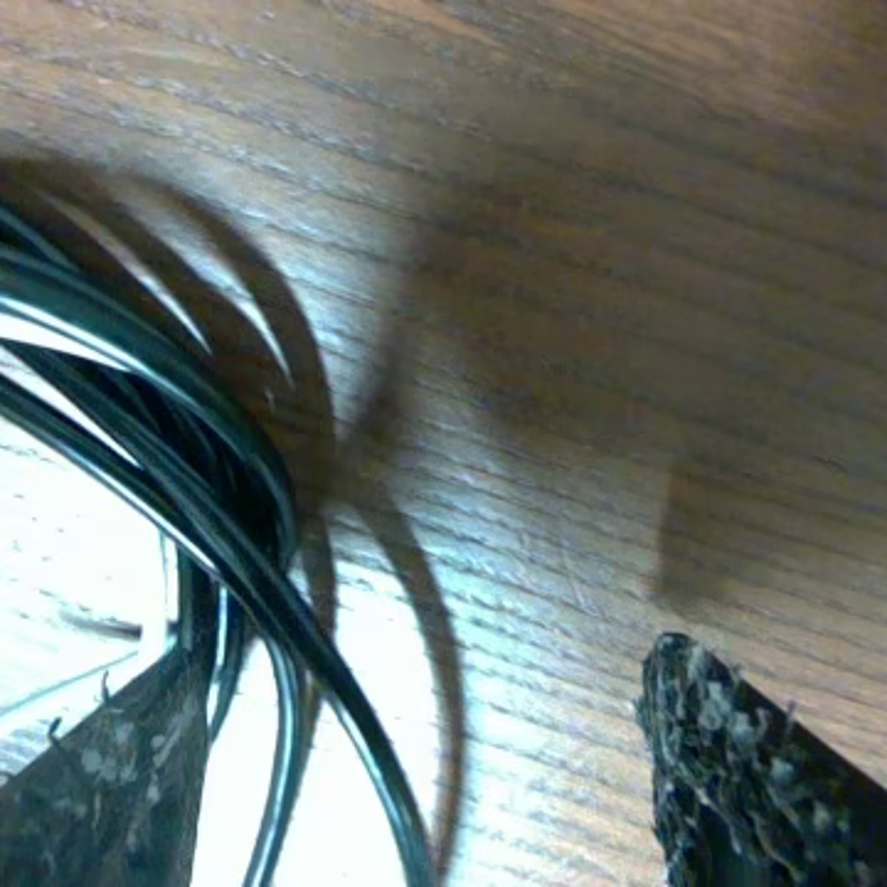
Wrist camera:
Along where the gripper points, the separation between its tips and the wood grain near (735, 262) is 2.3 centimetres.
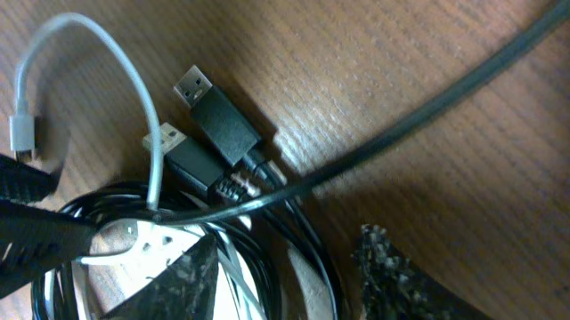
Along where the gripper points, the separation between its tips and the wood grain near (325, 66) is 2.8 centimetres.
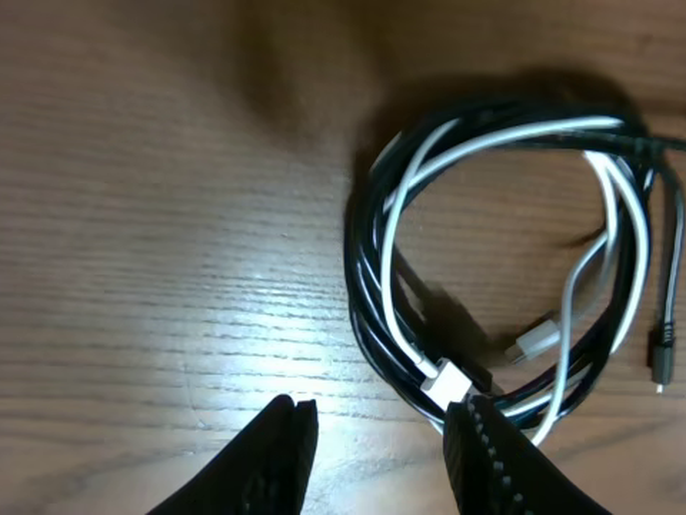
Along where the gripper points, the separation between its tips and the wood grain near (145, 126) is 7.0 centimetres.
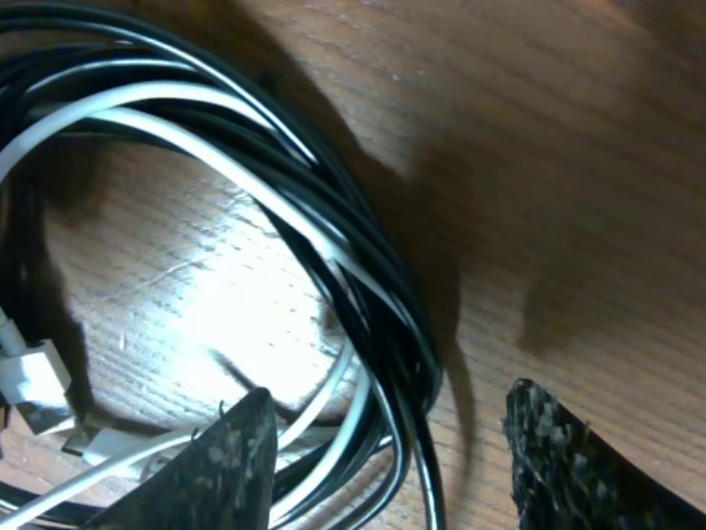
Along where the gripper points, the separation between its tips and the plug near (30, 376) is 2.1 centimetres.
